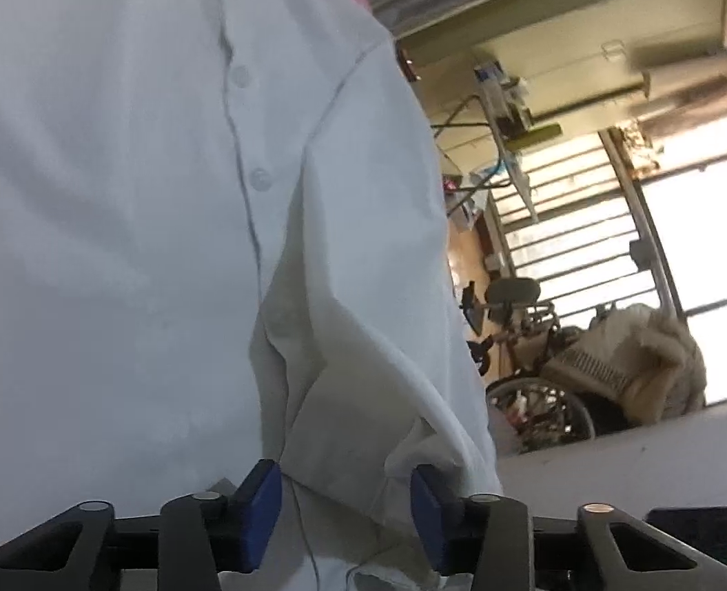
Could you estimate how much farther the spot at (608, 114) is from the camera than the spot at (285, 54)? Answer in a sentence.
The spot at (608, 114) is farther by 185 centimeters.
Could you estimate how much farther the spot at (528, 241) is from the camera than the spot at (677, 131)? Answer in a sentence.
The spot at (528, 241) is farther by 64 centimeters.
Could you estimate how much farther the spot at (499, 284) is from the camera than the spot at (143, 107)? Answer in a sentence.
The spot at (499, 284) is farther by 168 centimeters.
Please report the distance between the lens and the spot at (588, 129). Tell me briefly.
225 centimeters from the camera.
